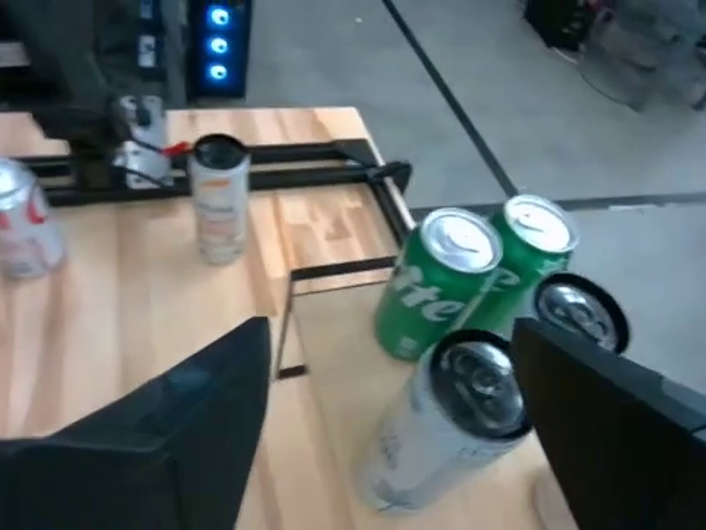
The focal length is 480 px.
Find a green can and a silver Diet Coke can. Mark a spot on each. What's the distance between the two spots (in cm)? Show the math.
Green can: at (452, 252), depth ≈ 30.4 cm
Silver Diet Coke can: at (219, 156), depth ≈ 47.7 cm
Difference across the image ≈ 22.1 cm
Depth difference = 47.7 - 30.4 = 17.3 cm
Distance = sqrt(difference across the image^2 + depth difference^2) = sqrt(22.1^2 + 17.3^2) = 28.1 cm
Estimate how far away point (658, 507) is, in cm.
6.2
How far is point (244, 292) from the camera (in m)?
0.566
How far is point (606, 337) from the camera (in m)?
0.243
